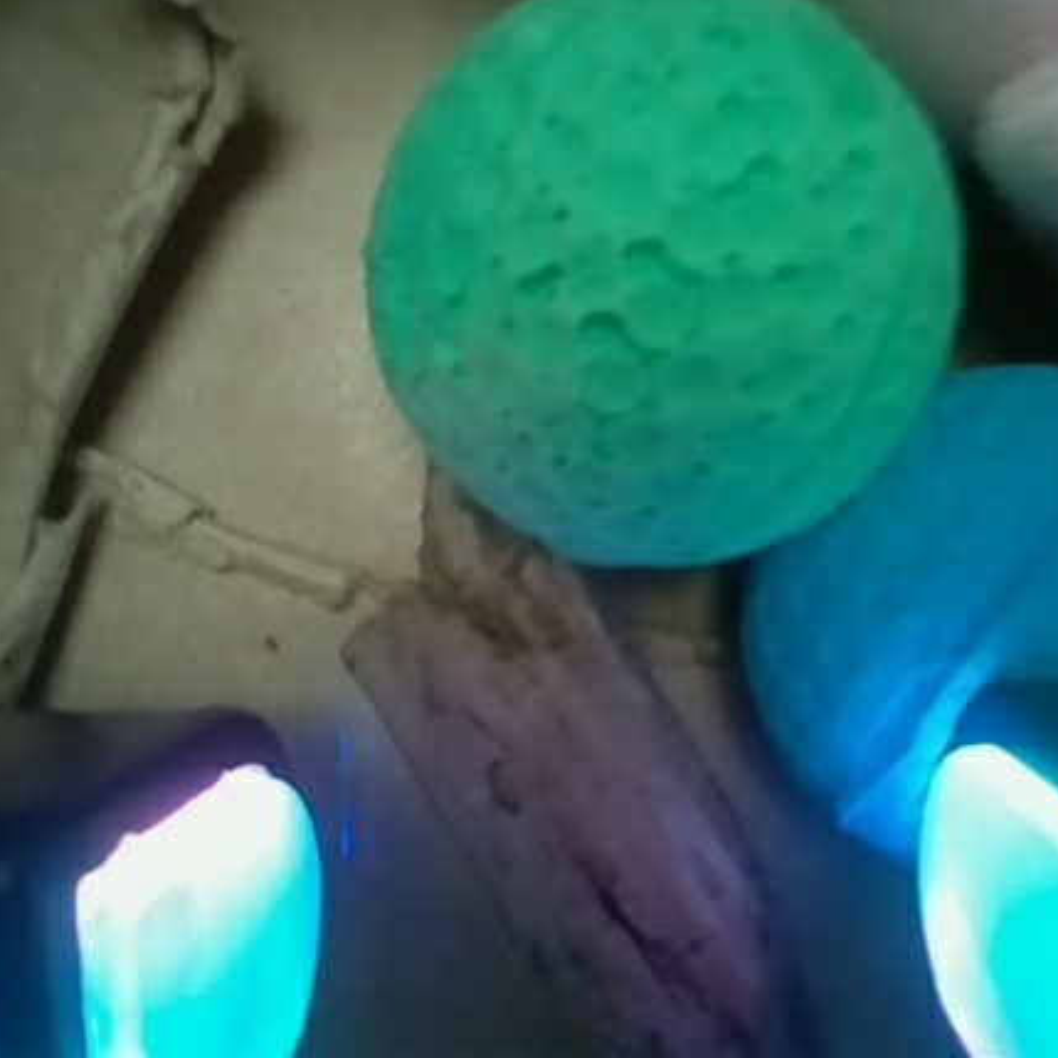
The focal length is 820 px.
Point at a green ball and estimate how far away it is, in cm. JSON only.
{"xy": [664, 255], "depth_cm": 4.2}
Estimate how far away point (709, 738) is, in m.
0.074
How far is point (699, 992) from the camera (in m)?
0.062
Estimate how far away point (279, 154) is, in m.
0.075
